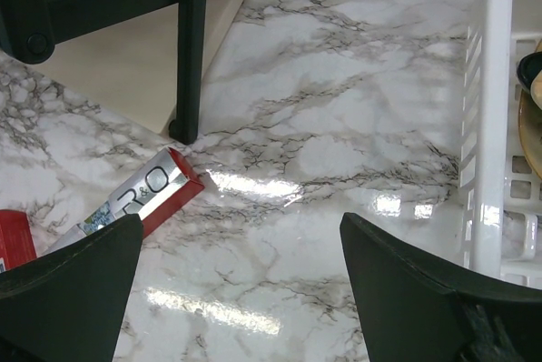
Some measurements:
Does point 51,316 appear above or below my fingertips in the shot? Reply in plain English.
In the shot, point 51,316 is below the fingertips.
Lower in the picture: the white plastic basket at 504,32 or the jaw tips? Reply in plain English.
The jaw tips are lower in the picture.
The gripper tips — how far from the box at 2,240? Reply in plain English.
The box at 2,240 is located 38.7 centimeters from the end effector's fingertips.
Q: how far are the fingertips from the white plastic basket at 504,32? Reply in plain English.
The Euclidean distance from the gripper fingertips to the white plastic basket is 17.0 centimeters.
